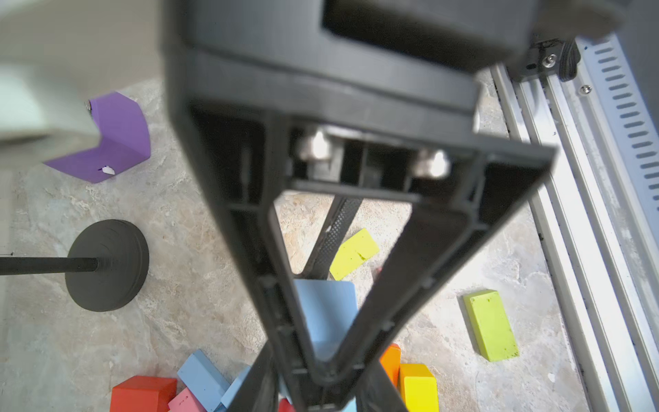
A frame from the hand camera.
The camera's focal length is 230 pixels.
Q: depth of point column 108, row 272
A: 0.285 metres.
Q: Give me the depth of point column 545, row 398.
A: 0.228 metres.
Q: camera to point column 125, row 113 distance pls
A: 0.300 metres.
Q: How far off is point column 460, row 337 from whoever took this picture?
A: 0.244 metres.
Q: Report the depth value at point column 266, row 396.
A: 0.070 metres.
Q: Quick check: how far is point column 266, row 396 from point column 179, row 163?
A: 0.325 metres.
Q: Distance of point column 591, row 50 relative to point column 125, row 113?
A: 0.566 metres.
